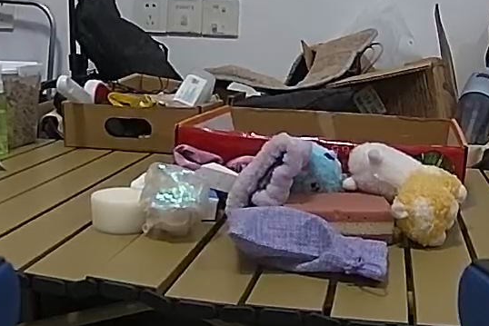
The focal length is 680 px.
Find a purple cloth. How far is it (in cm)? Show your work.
Position in the image: (282, 238)
Edges: (229, 229), (387, 255)
Apparent size = √((387 - 229)² + (255 - 229)²) = 160 px
Actual size ≈ 12.6 cm
Distance = focal length · actual size / apparent size = 680 · 12.6 / 160 = 53.5 cm
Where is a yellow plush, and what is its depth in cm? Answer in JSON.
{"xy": [428, 202], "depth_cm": 56.7}
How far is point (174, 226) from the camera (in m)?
0.566
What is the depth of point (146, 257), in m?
0.531
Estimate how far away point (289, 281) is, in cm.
49.6
